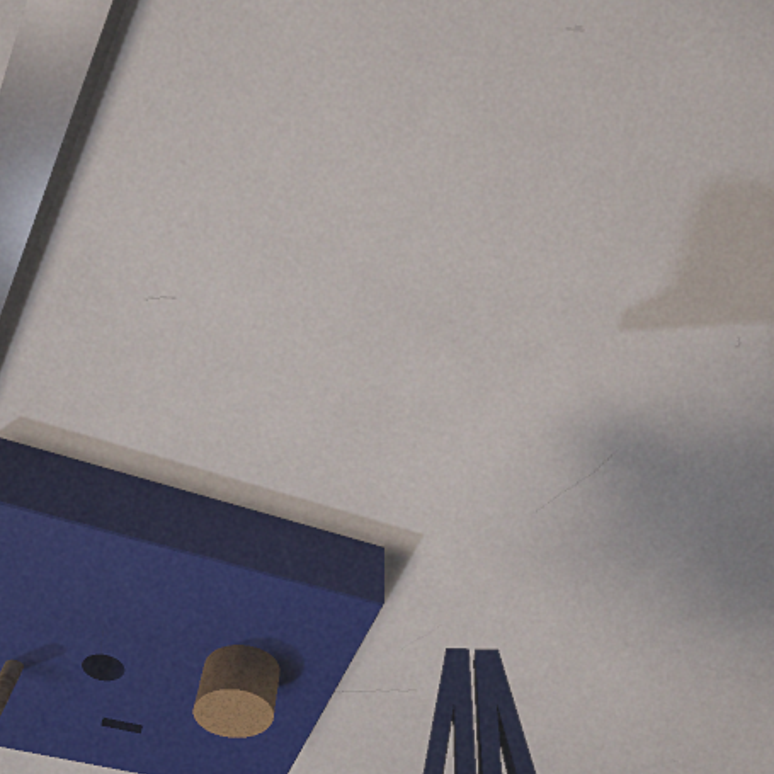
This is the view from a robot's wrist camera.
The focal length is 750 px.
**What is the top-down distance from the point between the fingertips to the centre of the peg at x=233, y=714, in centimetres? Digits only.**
9

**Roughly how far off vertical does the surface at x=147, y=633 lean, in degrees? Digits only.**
90

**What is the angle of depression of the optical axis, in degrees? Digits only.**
59

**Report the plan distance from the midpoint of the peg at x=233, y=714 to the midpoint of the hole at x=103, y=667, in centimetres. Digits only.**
4

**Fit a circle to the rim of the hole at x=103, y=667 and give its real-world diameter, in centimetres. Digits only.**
1

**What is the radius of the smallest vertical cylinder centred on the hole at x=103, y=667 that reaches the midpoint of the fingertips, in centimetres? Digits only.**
12

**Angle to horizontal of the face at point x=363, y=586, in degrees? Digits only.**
90

